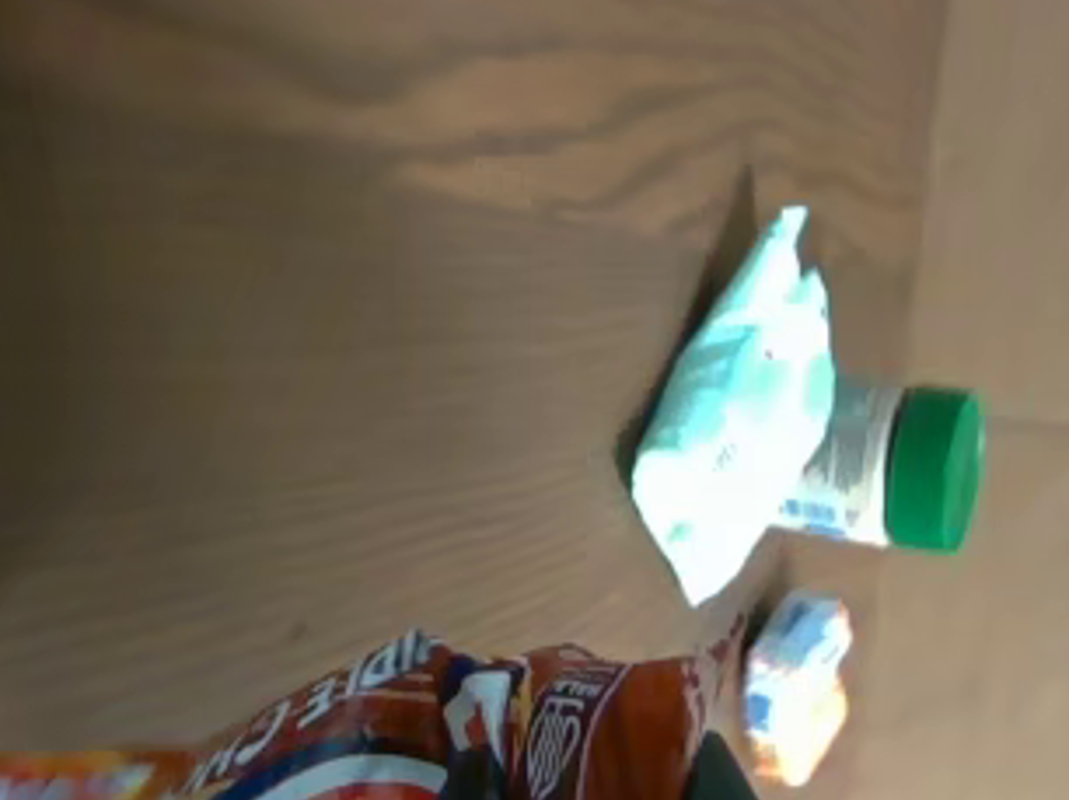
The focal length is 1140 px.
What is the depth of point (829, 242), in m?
0.531
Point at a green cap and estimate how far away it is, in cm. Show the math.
Position in the image: (931, 483)
Edge pixels: (923, 550), (946, 388)
Size in pixels = sqrt((946 - 923)^2 + (550 - 388)^2) = 164 px
Real size ≈ 6.4 cm
Distance from the camera = focal length * real size / size in pixels = 1140 * 6.4 / 164 = 44.5 cm
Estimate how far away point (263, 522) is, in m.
0.236
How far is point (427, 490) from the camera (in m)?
0.285
